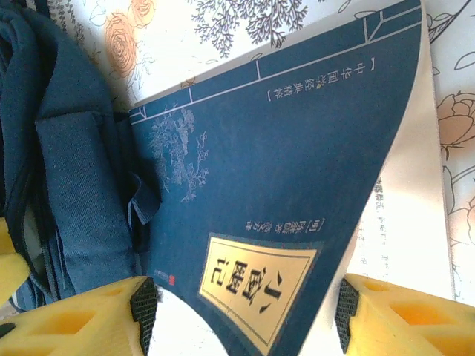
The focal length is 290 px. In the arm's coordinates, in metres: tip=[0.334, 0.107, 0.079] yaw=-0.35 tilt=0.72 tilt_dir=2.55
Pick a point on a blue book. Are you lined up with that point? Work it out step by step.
Blue book: pixel (281, 170)
Spot straight below the gripper: (292, 249)
Error right in the picture: about -0.018 m
Error up in the picture: about 0.026 m
Picture right, in the arm's axes = (cos(yaw), sin(yaw)) = (cos(-0.35), sin(-0.35)) = (0.939, -0.343)
Picture up, in the arm's axes = (-sin(yaw), cos(yaw)) = (0.343, 0.939)
Move = error right * picture right + error up * picture up = -0.018 * (0.939, -0.343) + 0.026 * (0.343, 0.939) = (-0.008, 0.031) m
New position = tip + move = (0.334, 0.107) + (-0.008, 0.031) = (0.326, 0.138) m
Distance to move = sqrt((-0.008)^2 + 0.031^2) = 0.032 m
Lined up (within 0.02 m)? 0.032 >= 0.02, so no
